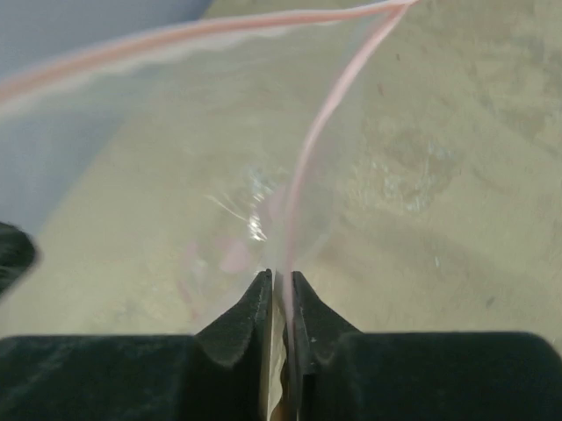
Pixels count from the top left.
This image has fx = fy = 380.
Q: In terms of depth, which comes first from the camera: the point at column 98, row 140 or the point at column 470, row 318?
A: the point at column 470, row 318
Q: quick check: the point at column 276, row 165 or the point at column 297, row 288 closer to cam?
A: the point at column 297, row 288
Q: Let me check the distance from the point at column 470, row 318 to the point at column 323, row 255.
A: 13.9 centimetres
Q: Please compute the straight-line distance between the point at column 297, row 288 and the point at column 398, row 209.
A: 26.8 centimetres
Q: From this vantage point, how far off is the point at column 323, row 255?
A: 37.3 centimetres
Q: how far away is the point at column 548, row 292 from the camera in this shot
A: 30.9 centimetres
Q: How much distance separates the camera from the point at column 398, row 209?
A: 36.6 centimetres
